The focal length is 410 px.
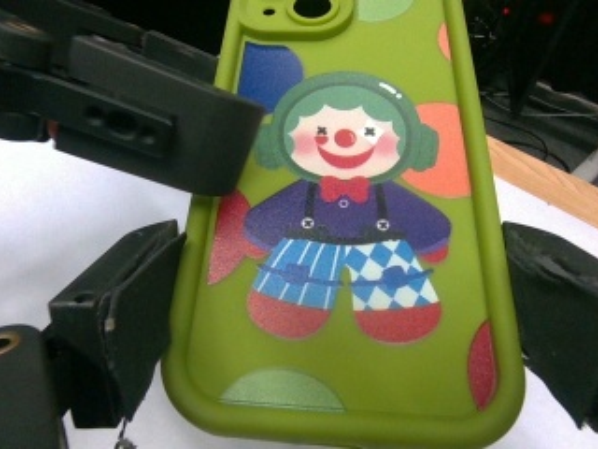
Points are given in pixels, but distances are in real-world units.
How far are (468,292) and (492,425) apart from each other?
1.04 inches

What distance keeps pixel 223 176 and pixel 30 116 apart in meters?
0.041

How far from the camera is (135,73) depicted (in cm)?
8.2

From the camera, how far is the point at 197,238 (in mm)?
96

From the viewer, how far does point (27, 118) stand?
8.3cm

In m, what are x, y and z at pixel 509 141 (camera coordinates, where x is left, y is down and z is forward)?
(-0.822, -0.325, 1.587)

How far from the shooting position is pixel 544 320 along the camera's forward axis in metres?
0.075

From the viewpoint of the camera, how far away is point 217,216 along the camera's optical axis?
0.334 ft

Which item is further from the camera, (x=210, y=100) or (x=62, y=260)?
(x=62, y=260)

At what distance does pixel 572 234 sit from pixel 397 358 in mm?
309

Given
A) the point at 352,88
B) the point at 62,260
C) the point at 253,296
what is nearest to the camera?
the point at 253,296

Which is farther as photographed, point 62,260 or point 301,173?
point 62,260

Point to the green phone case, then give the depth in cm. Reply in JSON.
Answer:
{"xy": [348, 232], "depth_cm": 9.8}

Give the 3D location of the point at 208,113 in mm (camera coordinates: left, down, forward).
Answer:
(19, -24, 87)

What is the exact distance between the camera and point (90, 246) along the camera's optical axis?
0.919 ft

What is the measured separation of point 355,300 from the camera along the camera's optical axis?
0.299ft

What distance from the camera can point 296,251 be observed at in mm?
97

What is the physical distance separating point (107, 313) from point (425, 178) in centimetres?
7.7
